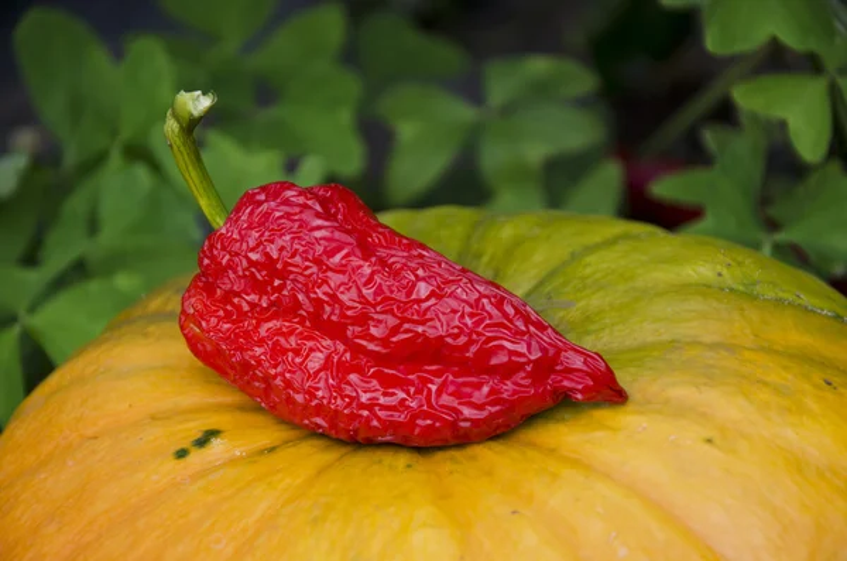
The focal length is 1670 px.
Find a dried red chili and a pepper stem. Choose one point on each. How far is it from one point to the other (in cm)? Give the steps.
Dried red chili: pixel (373, 327), depth ≈ 34.7 cm
Pepper stem: pixel (191, 154), depth ≈ 36.6 cm
Gap across the image ≈ 5.5 cm
Depth gap = 36.6 − 34.7 = 1.9 cm
Total distance = √(gap across the image² + depth gap²) = √(5.5² + 1.9²) = 5.8 cm
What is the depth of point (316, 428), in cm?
35.3
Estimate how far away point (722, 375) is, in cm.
34.9
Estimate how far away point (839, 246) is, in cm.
46.1
